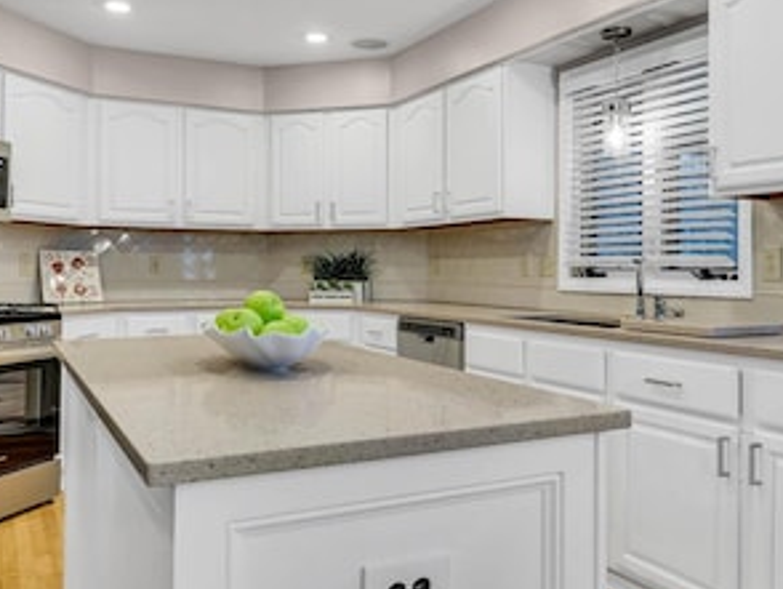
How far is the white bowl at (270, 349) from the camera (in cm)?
156.1
